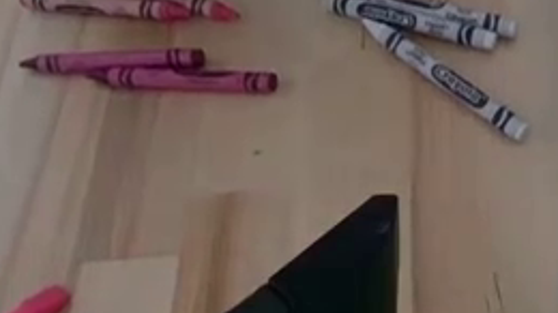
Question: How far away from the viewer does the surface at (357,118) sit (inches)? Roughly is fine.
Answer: Roughly 11in.

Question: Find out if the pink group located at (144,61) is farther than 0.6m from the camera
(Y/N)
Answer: N.

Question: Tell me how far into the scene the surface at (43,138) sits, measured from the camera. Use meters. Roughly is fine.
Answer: Roughly 0.34m.

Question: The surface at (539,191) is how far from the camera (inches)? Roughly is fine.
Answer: Roughly 10in.

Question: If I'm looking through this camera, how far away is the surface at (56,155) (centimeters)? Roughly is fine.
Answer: Roughly 33cm.

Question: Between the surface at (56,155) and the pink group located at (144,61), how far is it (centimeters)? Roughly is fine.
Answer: Roughly 6cm.

